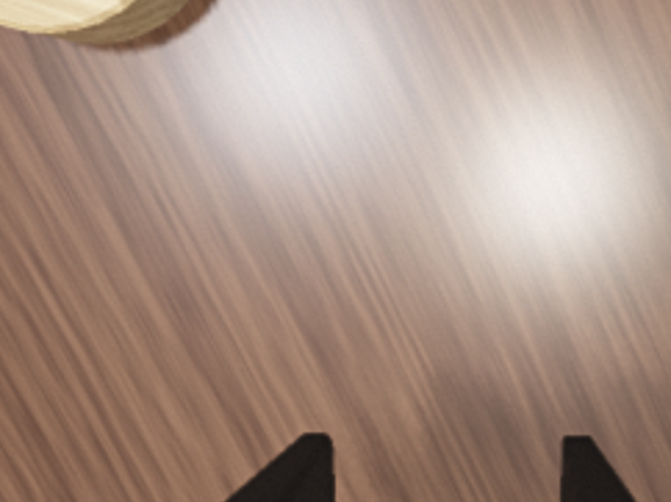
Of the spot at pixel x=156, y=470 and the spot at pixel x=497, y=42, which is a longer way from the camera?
the spot at pixel x=156, y=470

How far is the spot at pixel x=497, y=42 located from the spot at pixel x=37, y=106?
about 0.096 m

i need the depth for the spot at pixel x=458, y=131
about 0.167 m

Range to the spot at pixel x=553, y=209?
about 0.165 m

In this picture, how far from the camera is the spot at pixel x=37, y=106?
about 0.183 m

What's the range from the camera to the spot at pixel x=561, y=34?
about 0.160 m

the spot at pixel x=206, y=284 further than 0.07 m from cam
yes

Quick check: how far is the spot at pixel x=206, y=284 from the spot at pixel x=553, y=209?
about 0.076 m

